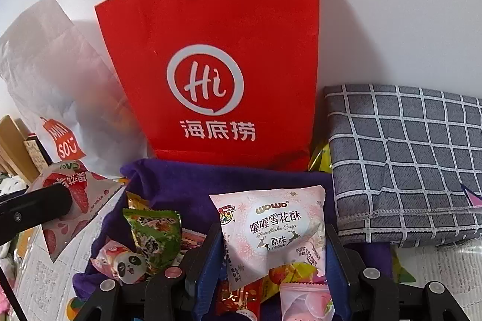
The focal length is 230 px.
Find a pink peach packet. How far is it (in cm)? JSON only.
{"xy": [308, 305], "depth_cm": 16.6}
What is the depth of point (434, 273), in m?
0.211
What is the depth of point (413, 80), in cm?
28.8
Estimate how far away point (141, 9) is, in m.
0.147
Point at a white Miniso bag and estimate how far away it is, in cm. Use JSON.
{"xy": [81, 99], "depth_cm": 20.8}
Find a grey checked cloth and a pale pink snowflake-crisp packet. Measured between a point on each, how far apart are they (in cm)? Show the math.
Grey checked cloth: pixel (421, 170), depth: about 24.8 cm
Pale pink snowflake-crisp packet: pixel (271, 228), depth: about 10.3 cm
Difference in the image plane: about 19.2 cm
Depth difference = 24.8 - 10.3 = 14.5 cm
Straight-line distance = sqrt(difference in the image plane^2 + depth difference^2) = sqrt(19.2^2 + 14.5^2) = 24.1 cm
